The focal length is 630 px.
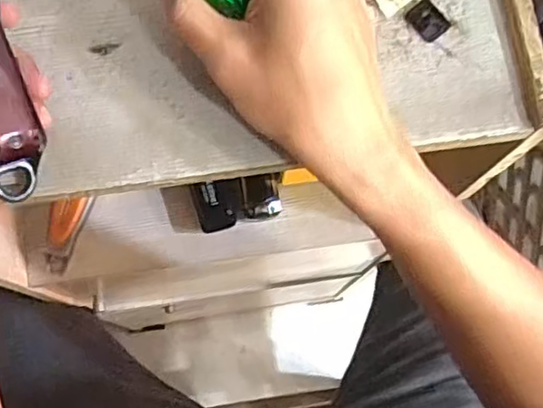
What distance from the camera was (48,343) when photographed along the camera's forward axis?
2.099 ft

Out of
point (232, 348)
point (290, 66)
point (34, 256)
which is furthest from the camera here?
point (232, 348)

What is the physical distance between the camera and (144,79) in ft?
1.16

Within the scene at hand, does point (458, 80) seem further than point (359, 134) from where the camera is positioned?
Yes

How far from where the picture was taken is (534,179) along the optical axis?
978 millimetres

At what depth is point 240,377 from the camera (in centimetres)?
118.9

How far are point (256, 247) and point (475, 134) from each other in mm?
309

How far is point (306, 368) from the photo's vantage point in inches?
46.35

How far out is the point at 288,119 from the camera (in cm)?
29.2

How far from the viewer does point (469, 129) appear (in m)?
0.35

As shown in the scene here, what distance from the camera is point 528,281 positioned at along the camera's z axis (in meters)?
0.33

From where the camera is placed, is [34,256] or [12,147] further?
[34,256]

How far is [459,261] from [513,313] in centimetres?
4.3

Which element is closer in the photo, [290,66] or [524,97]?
[290,66]

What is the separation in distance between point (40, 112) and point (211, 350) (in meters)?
0.94

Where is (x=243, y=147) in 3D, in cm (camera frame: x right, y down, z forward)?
(-1.6, -3.1, 34.5)

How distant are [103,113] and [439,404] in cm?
41.5

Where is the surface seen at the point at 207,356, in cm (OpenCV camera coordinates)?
(-12.4, 29.6, 119.5)

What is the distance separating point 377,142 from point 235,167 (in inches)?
3.31

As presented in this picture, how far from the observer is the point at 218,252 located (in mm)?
630

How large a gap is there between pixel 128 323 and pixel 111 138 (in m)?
0.90

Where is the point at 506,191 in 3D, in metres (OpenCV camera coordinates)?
(0.398, -0.020, 1.083)

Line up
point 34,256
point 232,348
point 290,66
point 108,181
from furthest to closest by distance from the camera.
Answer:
point 232,348 > point 34,256 > point 108,181 > point 290,66
